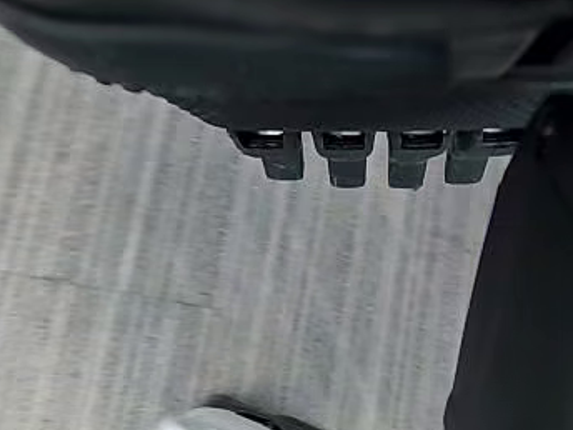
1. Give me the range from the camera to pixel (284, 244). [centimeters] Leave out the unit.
65.0
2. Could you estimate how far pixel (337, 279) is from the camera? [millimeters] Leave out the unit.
648
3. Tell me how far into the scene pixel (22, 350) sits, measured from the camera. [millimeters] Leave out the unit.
586
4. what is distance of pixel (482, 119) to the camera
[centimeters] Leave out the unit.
7.0
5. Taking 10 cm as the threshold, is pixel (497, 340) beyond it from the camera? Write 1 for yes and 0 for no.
0
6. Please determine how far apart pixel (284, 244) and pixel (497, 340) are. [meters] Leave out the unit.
0.595
